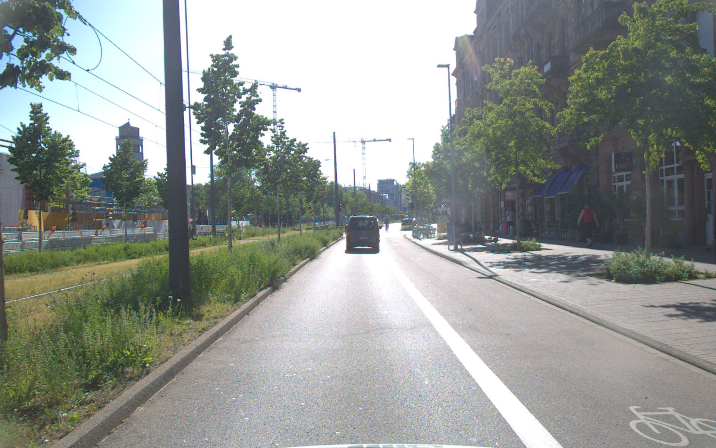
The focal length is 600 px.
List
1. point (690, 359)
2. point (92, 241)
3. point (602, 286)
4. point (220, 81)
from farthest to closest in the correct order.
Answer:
1. point (92, 241)
2. point (220, 81)
3. point (602, 286)
4. point (690, 359)

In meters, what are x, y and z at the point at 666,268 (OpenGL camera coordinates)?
(6.95, -1.04, -13.81)

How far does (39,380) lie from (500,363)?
4.49m

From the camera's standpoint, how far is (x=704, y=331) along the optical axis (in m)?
7.77

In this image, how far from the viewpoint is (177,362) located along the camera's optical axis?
617 centimetres

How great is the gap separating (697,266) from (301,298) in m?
8.81

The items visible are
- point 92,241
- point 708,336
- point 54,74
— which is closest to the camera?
point 54,74

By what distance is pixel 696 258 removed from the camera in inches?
654

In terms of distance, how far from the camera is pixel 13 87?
5.65 metres

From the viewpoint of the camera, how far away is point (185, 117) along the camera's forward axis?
10.4 m

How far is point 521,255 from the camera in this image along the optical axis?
843 inches

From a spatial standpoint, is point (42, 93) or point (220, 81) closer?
point (42, 93)

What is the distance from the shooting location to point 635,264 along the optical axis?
44.4ft

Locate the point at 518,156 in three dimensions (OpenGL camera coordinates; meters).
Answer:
(6.76, 2.66, -26.31)

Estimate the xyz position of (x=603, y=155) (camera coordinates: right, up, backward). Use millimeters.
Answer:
(10871, 2821, -27266)

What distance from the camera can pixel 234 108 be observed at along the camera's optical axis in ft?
50.5

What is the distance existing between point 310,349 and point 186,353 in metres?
1.44

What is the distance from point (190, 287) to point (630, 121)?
1011 centimetres

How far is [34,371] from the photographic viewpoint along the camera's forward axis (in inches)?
194

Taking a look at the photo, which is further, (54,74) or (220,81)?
(220,81)

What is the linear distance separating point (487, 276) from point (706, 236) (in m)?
9.03

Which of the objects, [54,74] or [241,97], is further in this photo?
[241,97]

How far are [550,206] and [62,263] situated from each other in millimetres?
26083
